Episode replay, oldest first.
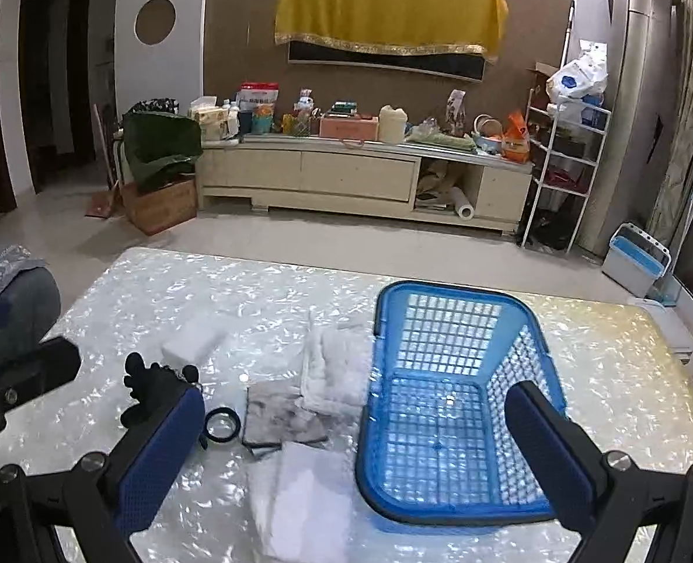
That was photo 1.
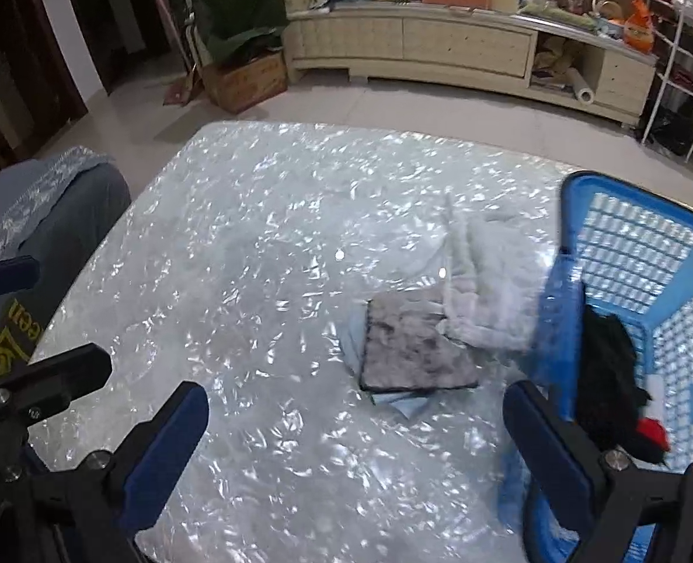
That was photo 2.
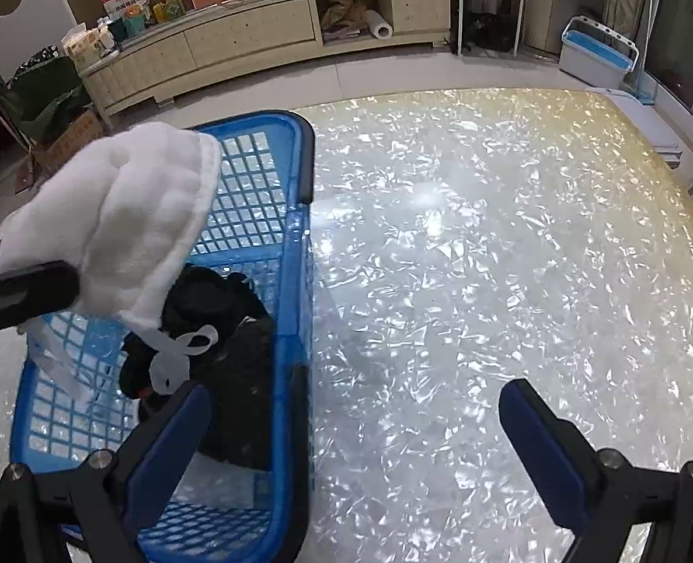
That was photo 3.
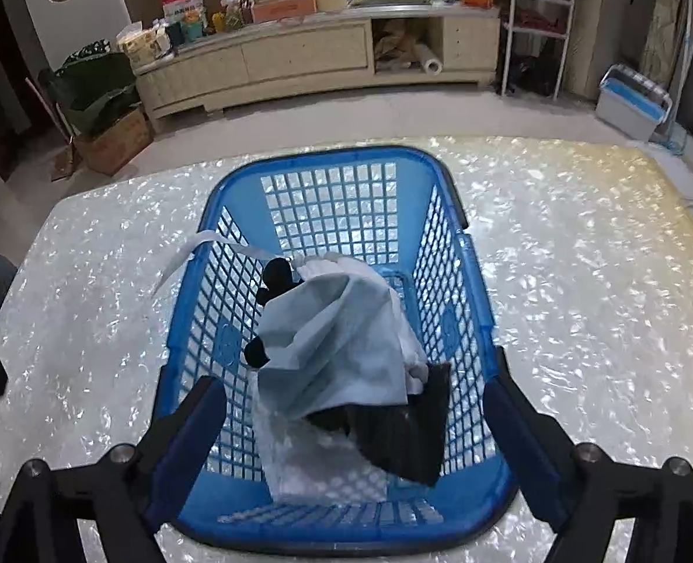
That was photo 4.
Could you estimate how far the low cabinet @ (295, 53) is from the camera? 135.1 centimeters.
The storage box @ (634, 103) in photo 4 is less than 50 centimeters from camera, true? No.
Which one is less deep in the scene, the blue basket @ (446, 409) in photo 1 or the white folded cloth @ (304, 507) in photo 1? The white folded cloth.
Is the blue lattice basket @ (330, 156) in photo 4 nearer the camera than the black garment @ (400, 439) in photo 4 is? No.
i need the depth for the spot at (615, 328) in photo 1 55.6 centimeters.
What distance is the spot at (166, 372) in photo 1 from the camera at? 37.2 centimeters.
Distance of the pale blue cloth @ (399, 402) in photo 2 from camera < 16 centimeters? No.
